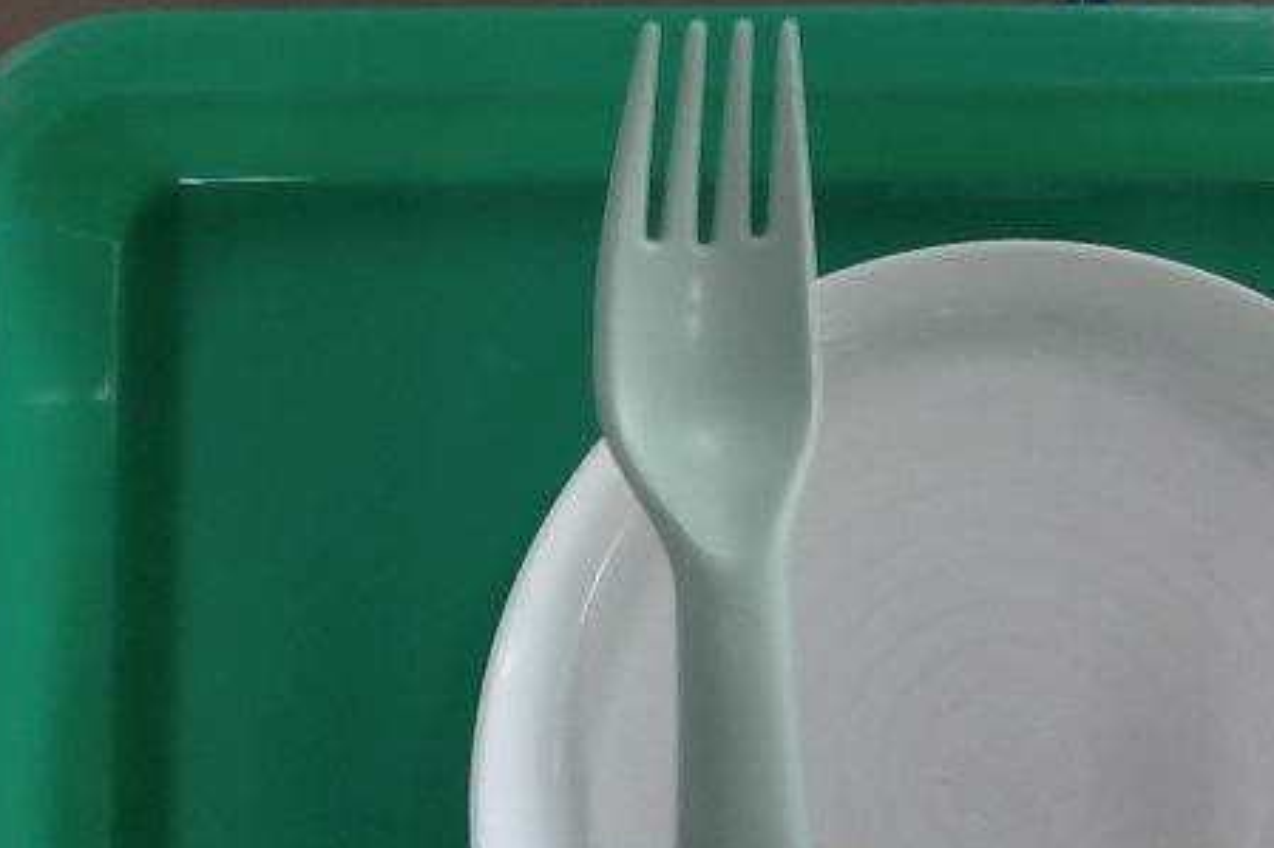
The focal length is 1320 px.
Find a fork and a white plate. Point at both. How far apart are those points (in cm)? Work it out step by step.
Fork: pixel (707, 327), depth ≈ 15.7 cm
White plate: pixel (1178, 631), depth ≈ 23.9 cm
Difference in the image plane ≈ 10.8 cm
Depth difference = 23.9 - 15.7 = 8.2 cm
Straight-line distance = sqrt(difference in the image plane^2 + depth difference^2) = sqrt(10.8^2 + 8.2^2) = 13.6 cm
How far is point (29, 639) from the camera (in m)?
0.230
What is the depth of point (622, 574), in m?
0.233
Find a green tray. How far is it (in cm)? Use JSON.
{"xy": [245, 381], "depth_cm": 25.0}
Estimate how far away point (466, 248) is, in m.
0.252
